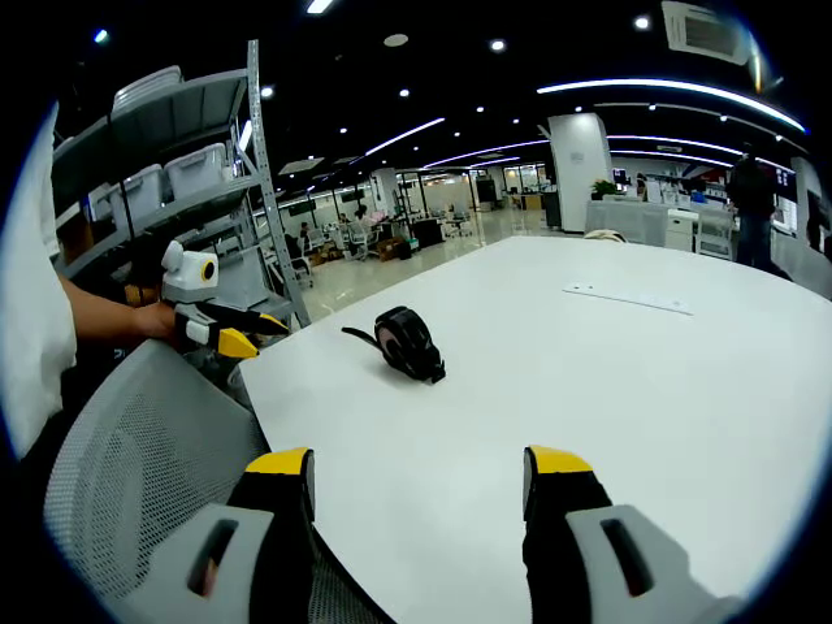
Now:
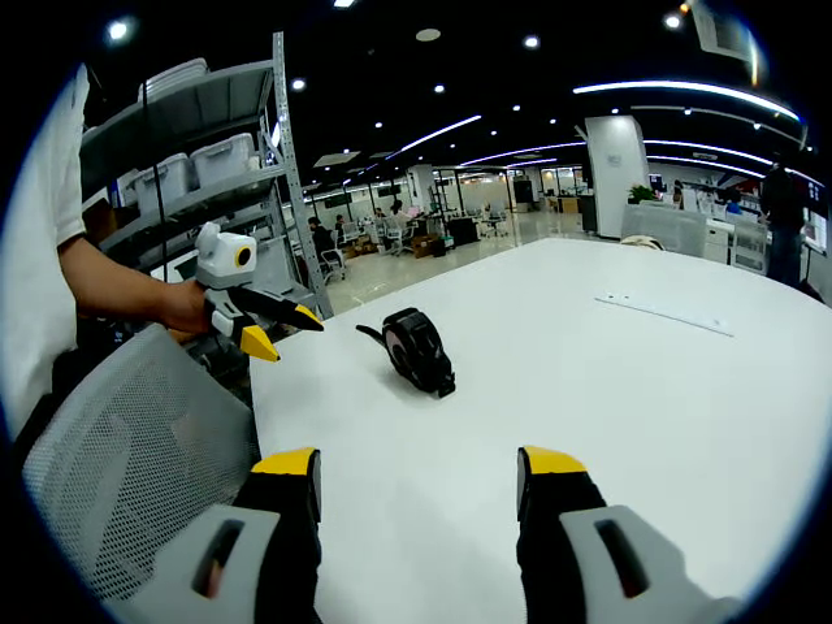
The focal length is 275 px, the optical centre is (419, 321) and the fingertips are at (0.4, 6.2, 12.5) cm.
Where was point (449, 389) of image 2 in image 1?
[440, 375]
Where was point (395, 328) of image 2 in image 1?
[389, 324]
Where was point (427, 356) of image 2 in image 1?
[418, 348]
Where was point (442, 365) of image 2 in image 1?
[432, 356]
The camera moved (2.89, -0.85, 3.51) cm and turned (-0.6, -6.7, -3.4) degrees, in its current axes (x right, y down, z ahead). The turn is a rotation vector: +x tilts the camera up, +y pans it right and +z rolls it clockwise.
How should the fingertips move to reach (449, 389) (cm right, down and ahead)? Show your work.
Match in image 1: (440, 375)
Lens distortion: small
Without the rotation = (440, 375) rotated by (0.6, 6.7, 3.4) degrees = (469, 375)
Parallax in x = 469 - 449 = 20 px
Pixels from centre = 469 - 419 = 50 px
Depth = (focal length · move right - pixels from centre · move ahead) / parallax = (275 · 2.89 - 50 · 3.51) / 20 = (794.75 - 175.5) / 20 = 619.25 / 20 = 31.0 cm
Right of the camera ≈ 3.4 cm
Down from the camera ≈ 7.8 cm
Offset = (right, down, depth) - fingertips = (3.4, 7.8, 31.0) - (0.4, 6.2, 12.5) = (3.0, 1.6, 18.5) cm
Between the fingers? no
